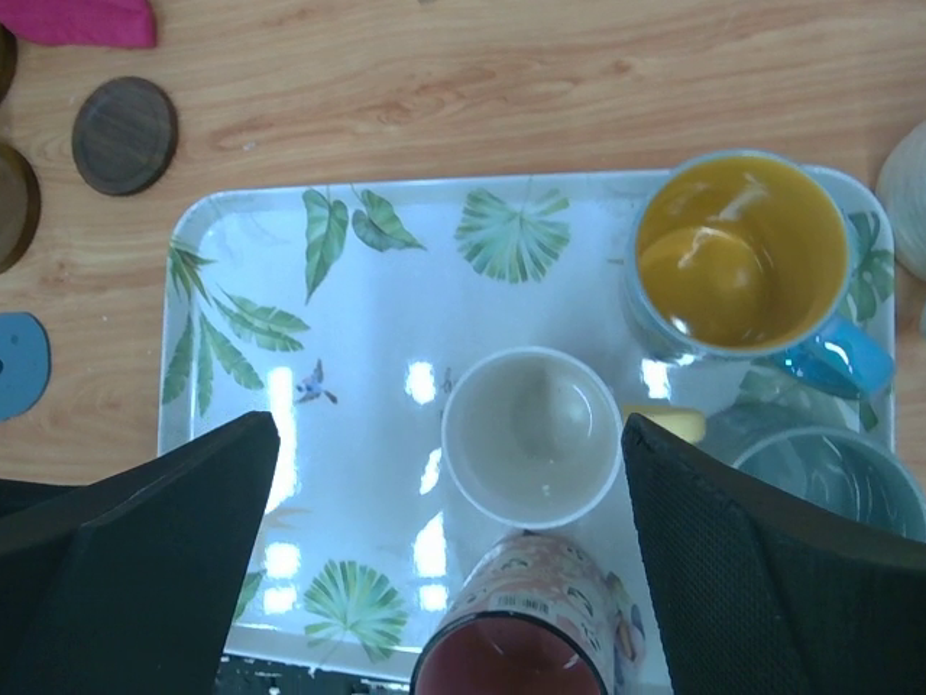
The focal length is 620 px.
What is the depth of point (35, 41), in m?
0.480
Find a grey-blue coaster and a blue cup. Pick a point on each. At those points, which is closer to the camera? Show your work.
Grey-blue coaster: at (6, 367), depth ~ 47.9 cm
Blue cup: at (742, 261), depth ~ 35.0 cm
Compare the depths: 35.0 < 47.9
Closer to the camera: blue cup
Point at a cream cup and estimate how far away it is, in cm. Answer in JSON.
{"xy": [534, 435], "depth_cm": 30.2}
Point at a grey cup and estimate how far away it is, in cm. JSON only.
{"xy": [837, 478], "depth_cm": 30.9}
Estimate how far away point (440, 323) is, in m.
0.394
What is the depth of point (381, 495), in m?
0.398
